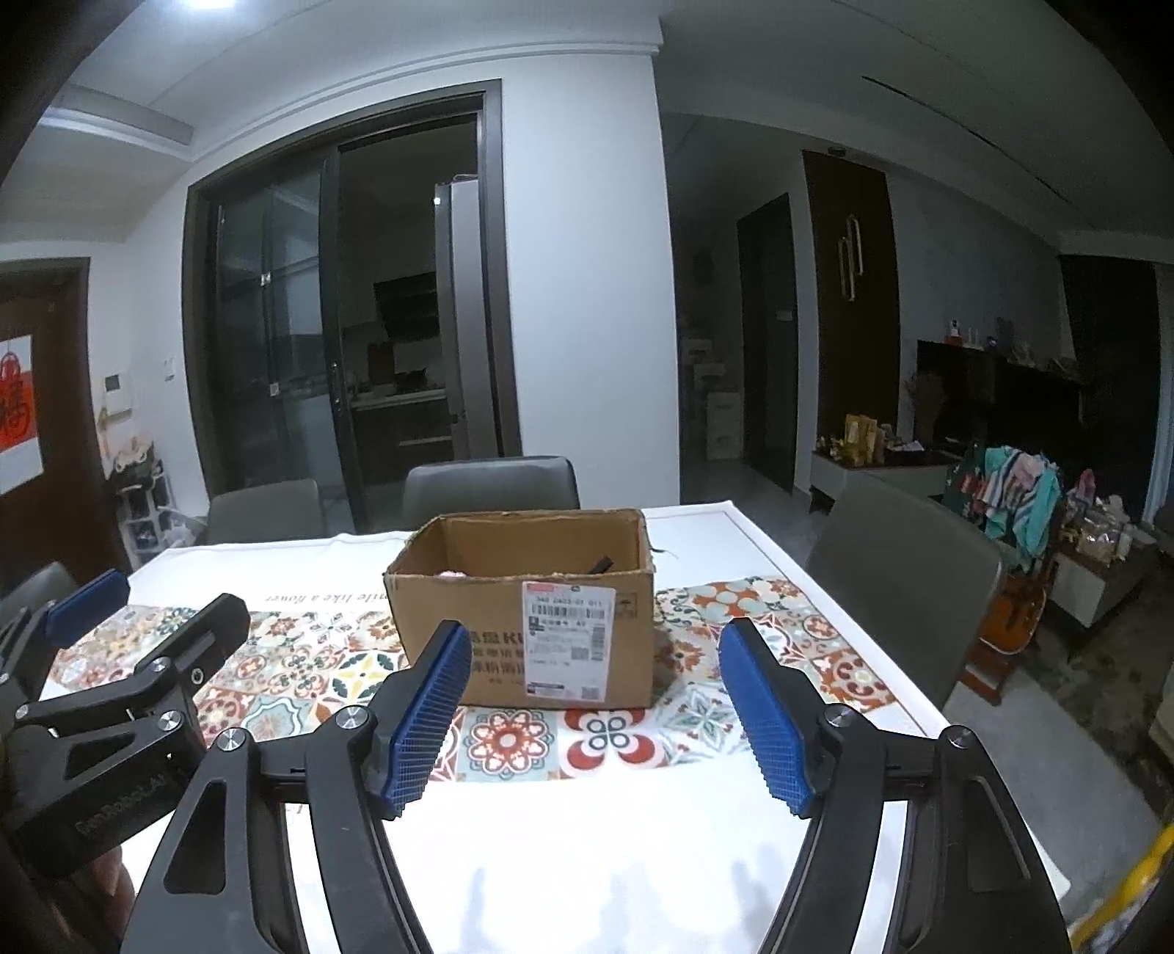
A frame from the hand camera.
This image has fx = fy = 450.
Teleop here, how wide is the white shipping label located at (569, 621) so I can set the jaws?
0.072 m

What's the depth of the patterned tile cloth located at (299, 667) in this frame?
0.450 m

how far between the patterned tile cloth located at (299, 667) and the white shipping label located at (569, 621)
0.372 m

